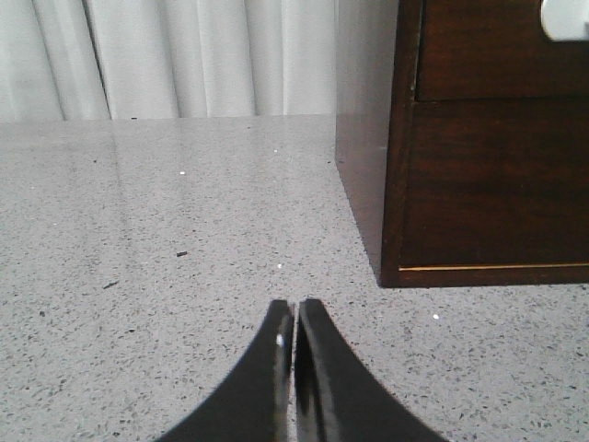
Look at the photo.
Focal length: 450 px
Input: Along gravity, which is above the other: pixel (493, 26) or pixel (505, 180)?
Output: pixel (493, 26)
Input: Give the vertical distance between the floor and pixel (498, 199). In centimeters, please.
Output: approximately 5.9cm
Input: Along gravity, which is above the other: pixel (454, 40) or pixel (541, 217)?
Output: pixel (454, 40)
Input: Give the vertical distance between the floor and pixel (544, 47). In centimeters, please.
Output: approximately 14.0cm
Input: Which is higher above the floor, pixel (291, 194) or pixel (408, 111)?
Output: pixel (408, 111)
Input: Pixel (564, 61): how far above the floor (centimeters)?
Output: approximately 13.4cm
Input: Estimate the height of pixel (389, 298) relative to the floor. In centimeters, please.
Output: approximately 0.0cm
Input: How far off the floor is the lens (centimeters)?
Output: approximately 16.3cm
